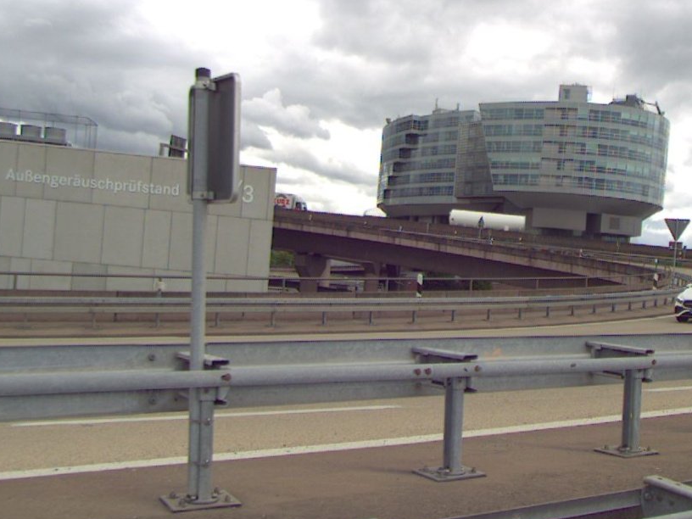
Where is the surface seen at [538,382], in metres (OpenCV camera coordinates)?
(1.18, 0.73, 5.03)

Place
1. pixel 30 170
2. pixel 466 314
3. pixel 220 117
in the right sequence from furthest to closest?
pixel 30 170
pixel 466 314
pixel 220 117

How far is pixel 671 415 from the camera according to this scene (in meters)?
6.04

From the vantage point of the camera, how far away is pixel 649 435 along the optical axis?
536 cm

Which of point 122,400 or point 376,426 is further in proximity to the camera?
point 376,426

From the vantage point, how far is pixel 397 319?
20.7 m

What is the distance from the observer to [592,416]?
6.47 m

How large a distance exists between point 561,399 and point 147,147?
200 ft

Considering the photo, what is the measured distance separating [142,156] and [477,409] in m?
61.2

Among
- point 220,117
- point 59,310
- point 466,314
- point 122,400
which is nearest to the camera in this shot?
point 220,117

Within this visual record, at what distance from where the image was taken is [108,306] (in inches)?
743

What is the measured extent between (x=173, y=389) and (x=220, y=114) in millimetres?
1191

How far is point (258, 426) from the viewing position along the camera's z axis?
5991 mm

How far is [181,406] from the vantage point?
11.7 feet

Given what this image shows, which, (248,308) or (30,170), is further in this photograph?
(30,170)

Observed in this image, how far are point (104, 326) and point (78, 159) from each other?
50.5m

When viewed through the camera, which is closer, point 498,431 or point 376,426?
point 498,431

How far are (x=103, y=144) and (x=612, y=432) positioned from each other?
63.3m

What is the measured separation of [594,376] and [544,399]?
2252mm

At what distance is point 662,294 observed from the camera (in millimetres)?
32680

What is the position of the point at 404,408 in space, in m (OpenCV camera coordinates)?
(0.49, 1.18, 6.80)

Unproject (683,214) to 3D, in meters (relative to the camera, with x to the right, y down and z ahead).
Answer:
(16.07, -2.05, 38.97)

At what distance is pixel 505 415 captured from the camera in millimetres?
6528
